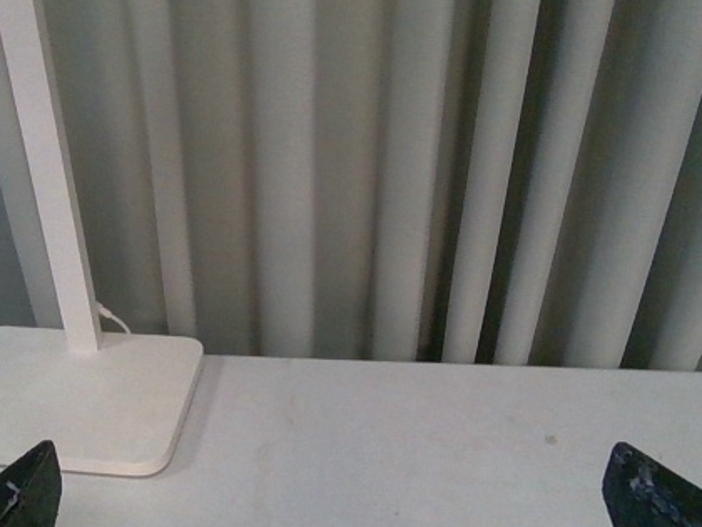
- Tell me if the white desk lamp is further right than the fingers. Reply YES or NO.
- NO.
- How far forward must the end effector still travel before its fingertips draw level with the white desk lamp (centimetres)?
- 34.1 cm.
